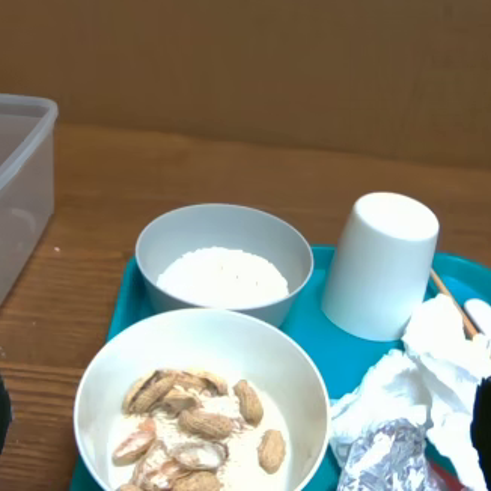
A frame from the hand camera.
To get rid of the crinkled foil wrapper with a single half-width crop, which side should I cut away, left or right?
right
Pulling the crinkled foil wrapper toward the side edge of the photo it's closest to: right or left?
right
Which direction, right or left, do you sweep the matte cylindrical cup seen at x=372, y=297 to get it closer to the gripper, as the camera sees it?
left
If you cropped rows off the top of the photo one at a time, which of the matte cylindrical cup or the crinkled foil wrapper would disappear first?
the matte cylindrical cup
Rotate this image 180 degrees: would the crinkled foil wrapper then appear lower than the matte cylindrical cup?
no
